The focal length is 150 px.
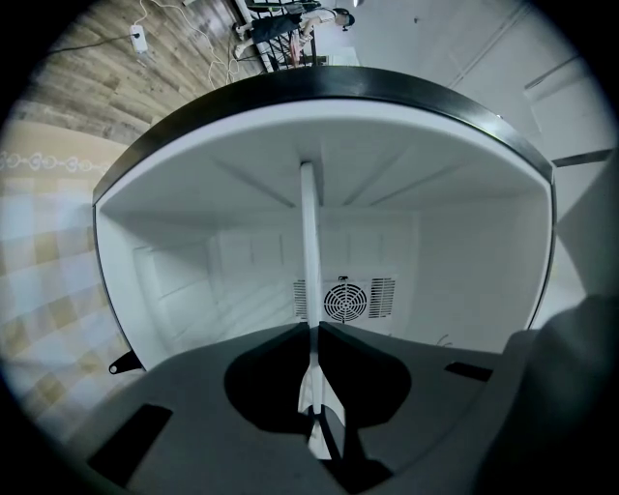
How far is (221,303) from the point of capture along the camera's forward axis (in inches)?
10.19

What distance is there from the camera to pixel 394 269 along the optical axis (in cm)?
23.8

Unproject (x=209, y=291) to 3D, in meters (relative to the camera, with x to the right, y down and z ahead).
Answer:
(-0.192, 0.081, 0.236)

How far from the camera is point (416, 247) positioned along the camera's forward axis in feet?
0.739

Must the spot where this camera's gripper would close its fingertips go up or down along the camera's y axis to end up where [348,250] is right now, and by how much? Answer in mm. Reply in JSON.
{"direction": "up", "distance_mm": 50}

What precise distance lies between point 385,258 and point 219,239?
314 millimetres

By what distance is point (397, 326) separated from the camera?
24.7cm

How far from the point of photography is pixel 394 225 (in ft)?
0.740

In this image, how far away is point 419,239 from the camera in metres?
0.222

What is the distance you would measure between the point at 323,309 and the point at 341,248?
116 mm

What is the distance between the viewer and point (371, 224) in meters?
0.232

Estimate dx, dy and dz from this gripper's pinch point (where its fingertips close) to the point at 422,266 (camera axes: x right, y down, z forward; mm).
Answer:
(187, -22, 110)

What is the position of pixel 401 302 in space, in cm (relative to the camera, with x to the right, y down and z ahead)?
(17.3, 10.3, 24.5)

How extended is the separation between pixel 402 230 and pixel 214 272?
13.93 inches

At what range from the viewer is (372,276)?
0.247 meters

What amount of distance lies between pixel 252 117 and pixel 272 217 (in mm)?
199

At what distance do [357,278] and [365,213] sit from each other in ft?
0.375

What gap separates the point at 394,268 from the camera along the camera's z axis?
0.780 feet

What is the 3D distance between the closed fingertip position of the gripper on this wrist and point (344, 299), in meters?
0.157

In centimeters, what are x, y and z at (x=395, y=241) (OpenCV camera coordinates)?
(14.4, -1.3, 23.0)

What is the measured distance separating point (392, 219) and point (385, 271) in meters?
0.091
